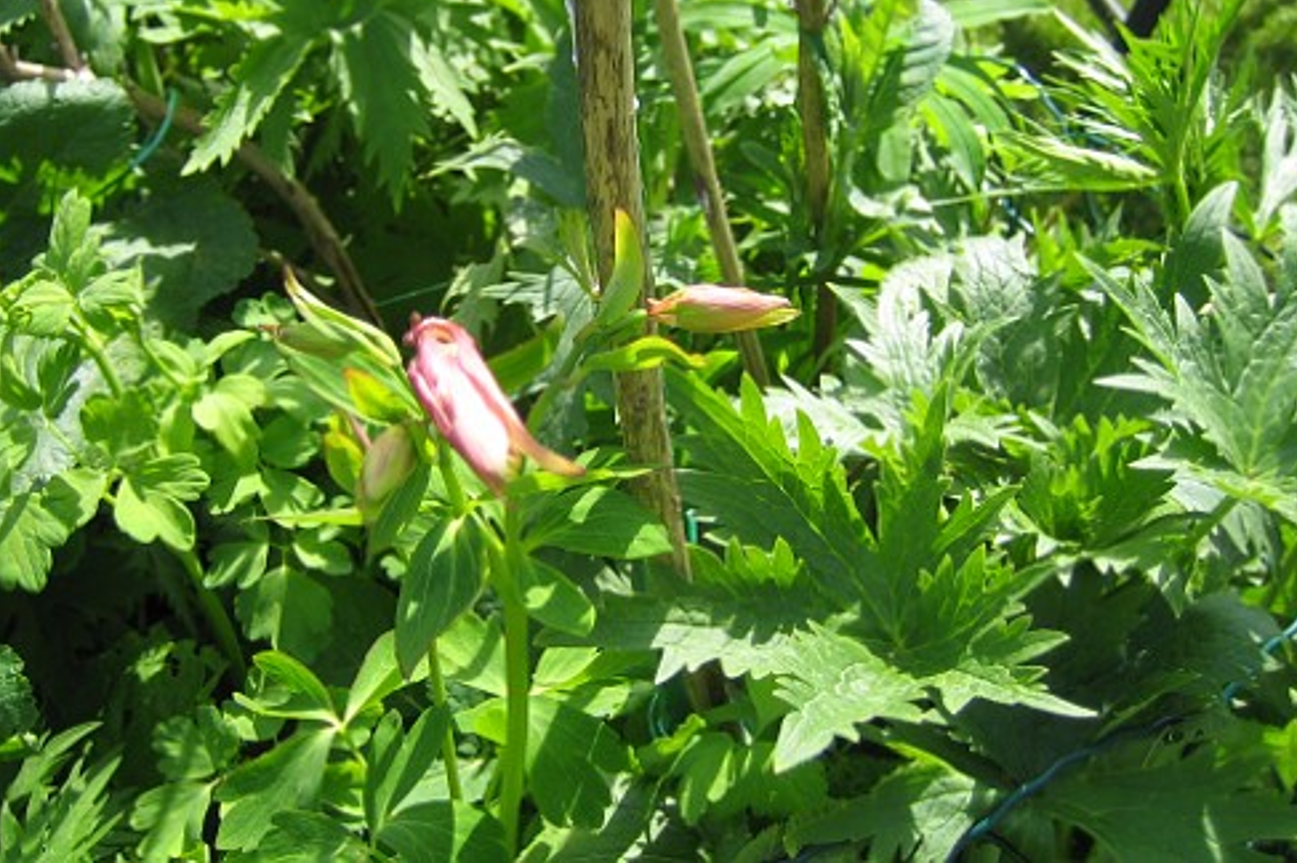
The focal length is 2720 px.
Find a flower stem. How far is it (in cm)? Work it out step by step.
Location: (512, 675)
Edges: (510, 499), (512, 856)
Size in the image = √((512 − 510)² + (856 − 499)²) = 357 px
Actual size ≈ 9.4 cm
Distance from the camera = focal length × actual size ÷ size in the image = 2720 × 9.4 ÷ 357 = 71.6 cm
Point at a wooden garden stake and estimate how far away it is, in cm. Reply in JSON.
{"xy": [688, 91], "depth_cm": 85.8}
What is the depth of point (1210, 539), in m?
0.804
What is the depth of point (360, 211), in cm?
115.6
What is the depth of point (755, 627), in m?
0.741
